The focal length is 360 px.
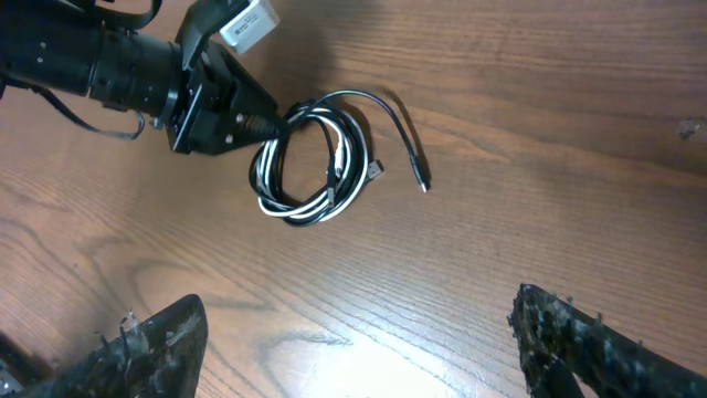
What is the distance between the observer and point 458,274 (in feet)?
0.926

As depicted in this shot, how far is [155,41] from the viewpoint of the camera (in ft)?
0.858

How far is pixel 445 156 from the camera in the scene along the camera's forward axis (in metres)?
0.303

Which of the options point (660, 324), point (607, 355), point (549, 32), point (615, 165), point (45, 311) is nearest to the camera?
point (607, 355)

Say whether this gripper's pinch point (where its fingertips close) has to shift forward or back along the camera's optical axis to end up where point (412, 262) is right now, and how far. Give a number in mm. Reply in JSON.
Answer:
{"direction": "forward", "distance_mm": 204}

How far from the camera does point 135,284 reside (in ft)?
1.395

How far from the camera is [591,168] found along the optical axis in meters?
0.259

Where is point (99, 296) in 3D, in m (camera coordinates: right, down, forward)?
(-0.314, 0.125, 0.446)

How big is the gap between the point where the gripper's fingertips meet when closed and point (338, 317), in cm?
23.2

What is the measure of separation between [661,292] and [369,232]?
207mm

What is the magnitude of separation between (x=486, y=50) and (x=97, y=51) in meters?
0.293

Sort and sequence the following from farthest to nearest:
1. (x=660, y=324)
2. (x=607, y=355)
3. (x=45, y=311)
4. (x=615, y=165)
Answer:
(x=45, y=311) → (x=615, y=165) → (x=660, y=324) → (x=607, y=355)

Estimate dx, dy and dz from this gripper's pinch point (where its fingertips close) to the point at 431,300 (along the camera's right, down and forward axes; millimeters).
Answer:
(65, 48, 192)

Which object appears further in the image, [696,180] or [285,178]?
[285,178]

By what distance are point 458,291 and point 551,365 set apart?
20.5 centimetres

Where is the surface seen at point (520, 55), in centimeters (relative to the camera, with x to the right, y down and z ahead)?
(14.0, -11.6, 29.2)

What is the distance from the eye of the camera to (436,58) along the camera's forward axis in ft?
1.055

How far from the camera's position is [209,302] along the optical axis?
14.81 inches

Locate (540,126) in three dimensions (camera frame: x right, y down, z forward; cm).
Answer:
(14.8, -5.5, 27.7)

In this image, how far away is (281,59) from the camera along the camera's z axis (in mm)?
394

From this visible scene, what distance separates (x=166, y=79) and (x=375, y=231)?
0.203m

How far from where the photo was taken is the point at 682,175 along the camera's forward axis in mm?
237

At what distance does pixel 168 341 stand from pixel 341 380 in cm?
26.1

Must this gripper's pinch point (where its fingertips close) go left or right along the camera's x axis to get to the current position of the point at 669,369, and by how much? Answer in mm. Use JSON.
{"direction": "right", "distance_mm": 50}

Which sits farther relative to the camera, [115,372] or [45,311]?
[45,311]

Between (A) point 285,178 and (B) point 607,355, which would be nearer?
(B) point 607,355

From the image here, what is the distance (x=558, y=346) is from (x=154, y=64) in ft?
0.939
